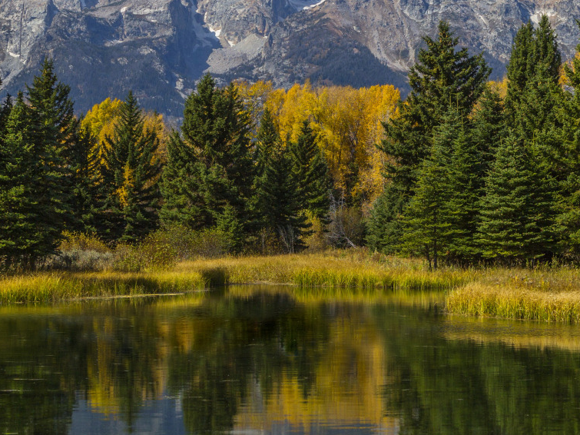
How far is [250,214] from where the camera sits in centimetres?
7709

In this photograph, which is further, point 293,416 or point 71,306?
point 71,306

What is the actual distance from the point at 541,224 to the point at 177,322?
81.3 ft

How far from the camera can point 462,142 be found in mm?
55361

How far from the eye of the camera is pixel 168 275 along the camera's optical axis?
48571 millimetres

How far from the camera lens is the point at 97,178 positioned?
78.7 m

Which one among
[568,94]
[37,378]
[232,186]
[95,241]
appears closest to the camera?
[37,378]

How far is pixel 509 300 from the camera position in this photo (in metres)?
32.8

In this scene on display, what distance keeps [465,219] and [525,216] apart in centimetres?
561

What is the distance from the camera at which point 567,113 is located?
48112mm

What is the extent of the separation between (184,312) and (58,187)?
17377mm

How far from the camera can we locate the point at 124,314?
34.1 m

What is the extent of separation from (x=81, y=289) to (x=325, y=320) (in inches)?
503

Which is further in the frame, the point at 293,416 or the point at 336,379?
the point at 336,379

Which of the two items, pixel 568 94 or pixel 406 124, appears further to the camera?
pixel 406 124

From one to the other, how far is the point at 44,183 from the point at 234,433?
35659mm

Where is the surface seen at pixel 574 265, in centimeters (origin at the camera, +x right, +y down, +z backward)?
(1452, 245, -4744)

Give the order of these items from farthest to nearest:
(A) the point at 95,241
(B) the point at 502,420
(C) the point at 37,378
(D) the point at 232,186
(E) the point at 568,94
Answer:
1. (D) the point at 232,186
2. (A) the point at 95,241
3. (E) the point at 568,94
4. (C) the point at 37,378
5. (B) the point at 502,420

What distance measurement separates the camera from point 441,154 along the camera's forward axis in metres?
57.1

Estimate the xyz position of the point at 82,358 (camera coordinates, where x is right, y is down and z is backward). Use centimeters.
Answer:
(-469, 320, -2186)

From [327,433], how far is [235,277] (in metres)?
48.8

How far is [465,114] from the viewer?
70096 millimetres

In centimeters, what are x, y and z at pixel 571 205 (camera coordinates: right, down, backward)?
(1431, -60, -4709)
